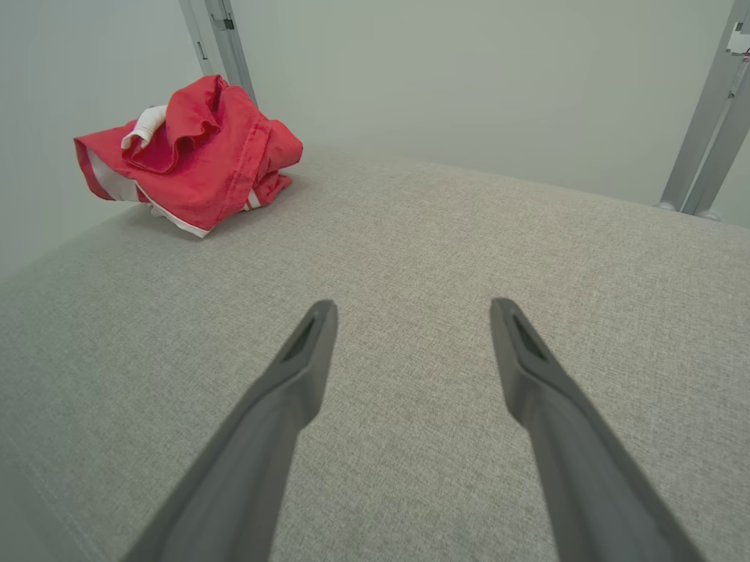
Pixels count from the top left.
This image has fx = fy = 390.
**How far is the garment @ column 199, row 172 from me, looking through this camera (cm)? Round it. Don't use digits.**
Thirty-seven centimetres

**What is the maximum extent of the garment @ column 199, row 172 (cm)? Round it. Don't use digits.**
Twenty centimetres

